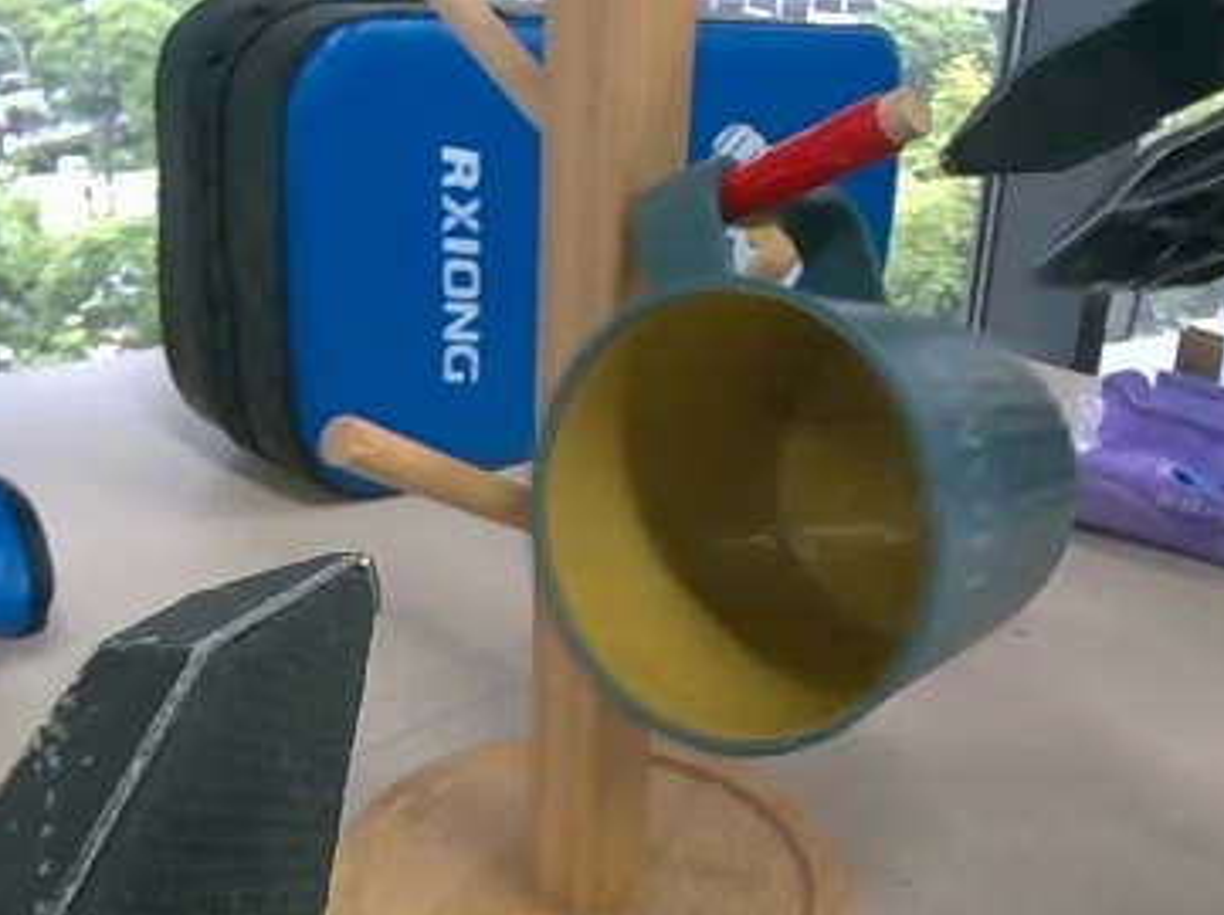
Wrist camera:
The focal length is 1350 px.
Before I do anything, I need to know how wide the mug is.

Looks like 8.4 cm.

